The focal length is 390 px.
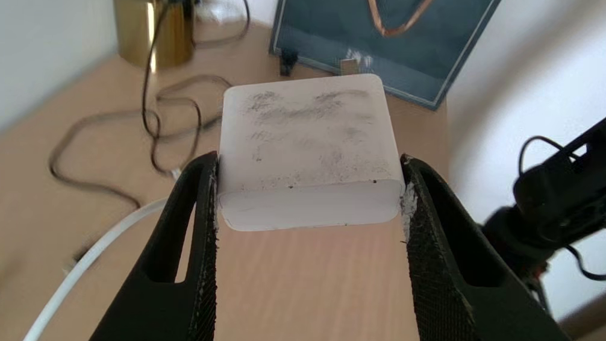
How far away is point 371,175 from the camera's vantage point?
4.69 inches

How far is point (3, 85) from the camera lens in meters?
0.432

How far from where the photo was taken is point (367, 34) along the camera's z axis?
664mm

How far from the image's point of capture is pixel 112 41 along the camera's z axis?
0.610 m

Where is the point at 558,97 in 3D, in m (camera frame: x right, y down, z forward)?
(0.457, -0.131, 0.738)

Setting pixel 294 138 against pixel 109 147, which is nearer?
pixel 294 138

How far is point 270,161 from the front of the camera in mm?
125

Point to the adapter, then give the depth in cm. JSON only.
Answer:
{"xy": [307, 153], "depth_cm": 12.6}

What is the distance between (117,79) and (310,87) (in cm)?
56.9

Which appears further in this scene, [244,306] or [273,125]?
[244,306]

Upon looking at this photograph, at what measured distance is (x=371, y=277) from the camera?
432 millimetres

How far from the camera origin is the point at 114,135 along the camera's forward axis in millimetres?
525

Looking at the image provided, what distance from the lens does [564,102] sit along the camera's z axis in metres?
0.740

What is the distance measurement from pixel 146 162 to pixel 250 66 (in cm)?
30.8

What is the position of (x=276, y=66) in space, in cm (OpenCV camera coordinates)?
(-5.0, -19.3, 73.7)

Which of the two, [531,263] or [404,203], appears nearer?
[404,203]

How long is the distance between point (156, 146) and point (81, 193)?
0.118m

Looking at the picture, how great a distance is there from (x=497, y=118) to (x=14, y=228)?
813 millimetres
